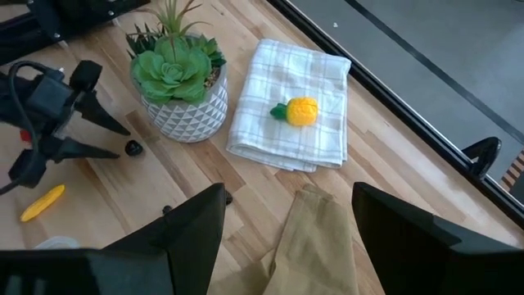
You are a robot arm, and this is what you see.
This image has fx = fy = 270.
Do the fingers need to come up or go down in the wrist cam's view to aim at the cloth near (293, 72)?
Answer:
up
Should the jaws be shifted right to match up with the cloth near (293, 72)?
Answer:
yes
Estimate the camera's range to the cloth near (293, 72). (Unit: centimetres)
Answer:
51.7
